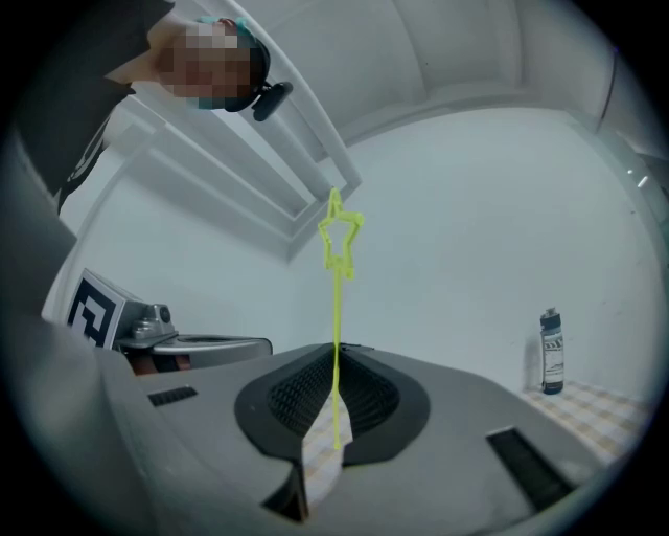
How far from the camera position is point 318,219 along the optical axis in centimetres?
97.9

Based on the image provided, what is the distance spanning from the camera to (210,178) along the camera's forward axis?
61.4 cm

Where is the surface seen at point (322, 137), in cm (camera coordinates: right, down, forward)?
(-6.5, -62.6, 64.6)

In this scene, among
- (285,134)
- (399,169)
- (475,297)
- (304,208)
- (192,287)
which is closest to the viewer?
(475,297)

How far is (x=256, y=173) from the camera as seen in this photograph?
2.730 ft

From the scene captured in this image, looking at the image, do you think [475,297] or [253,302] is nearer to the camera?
[475,297]

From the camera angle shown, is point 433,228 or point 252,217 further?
point 252,217

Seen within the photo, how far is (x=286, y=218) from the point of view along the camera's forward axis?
1.064 meters

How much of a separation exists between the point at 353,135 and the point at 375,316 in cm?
176.1

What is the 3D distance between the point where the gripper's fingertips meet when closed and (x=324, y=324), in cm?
64.3

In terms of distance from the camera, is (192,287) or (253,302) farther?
(253,302)

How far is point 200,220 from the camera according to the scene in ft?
1.842

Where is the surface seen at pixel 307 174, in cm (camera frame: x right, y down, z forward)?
(-16.2, -53.4, 83.7)

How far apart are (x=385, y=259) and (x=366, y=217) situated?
264 millimetres

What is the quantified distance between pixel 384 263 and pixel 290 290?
545mm

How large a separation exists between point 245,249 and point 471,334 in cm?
103.3

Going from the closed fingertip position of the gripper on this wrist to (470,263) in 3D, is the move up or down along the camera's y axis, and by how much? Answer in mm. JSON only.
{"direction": "up", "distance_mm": 64}

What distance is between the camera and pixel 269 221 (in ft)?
3.014

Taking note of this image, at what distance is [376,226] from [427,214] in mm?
241

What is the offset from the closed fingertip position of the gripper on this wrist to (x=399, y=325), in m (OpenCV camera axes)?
(0.248, 0.168, 0.445)

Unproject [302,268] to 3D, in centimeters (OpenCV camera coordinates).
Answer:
(-19.0, 1.3, 89.7)

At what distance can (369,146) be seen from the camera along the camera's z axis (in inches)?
39.64

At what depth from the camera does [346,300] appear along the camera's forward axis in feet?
2.281

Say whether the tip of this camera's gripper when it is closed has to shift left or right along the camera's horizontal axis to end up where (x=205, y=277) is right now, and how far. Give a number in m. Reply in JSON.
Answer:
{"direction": "left", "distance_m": 0.537}

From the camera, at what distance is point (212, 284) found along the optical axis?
1.881 feet

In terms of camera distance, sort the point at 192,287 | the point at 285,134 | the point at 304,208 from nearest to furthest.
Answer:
the point at 192,287
the point at 285,134
the point at 304,208

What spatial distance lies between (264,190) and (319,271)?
2.143 feet
